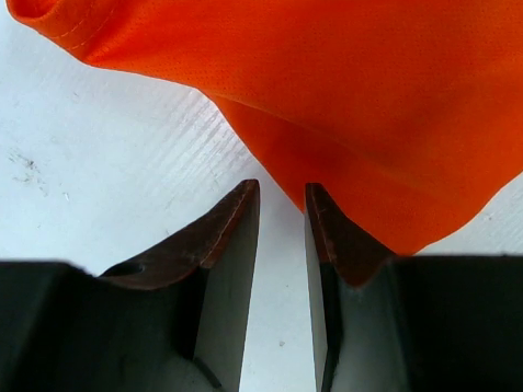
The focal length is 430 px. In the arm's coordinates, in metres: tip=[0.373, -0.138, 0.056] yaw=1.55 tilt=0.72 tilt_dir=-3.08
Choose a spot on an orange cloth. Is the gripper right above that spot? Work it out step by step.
Orange cloth: at (397, 33)
Spot straight below the gripper: (287, 174)
Error right in the image ≈ 0.039 m
Error up in the image ≈ 0.054 m
Image right, in the arm's axes = (cos(yaw), sin(yaw)) = (cos(1.55), sin(1.55)) = (0.021, 1.000)
Image up, in the arm's axes = (-sin(yaw), cos(yaw)) = (-1.000, 0.021)
Move = error right × image right + error up × image up = 0.039 × (0.021, 1.000) + 0.054 × (-1.000, 0.021) = (-0.053, 0.040) m
Target = tip + move = (0.373, -0.138) + (-0.053, 0.040) = (0.320, -0.098) m
Length of the move = √((-0.053)² + 0.040²) = 0.066 m
Lined up (within 0.02 m)? 0.066 ≥ 0.02, so no
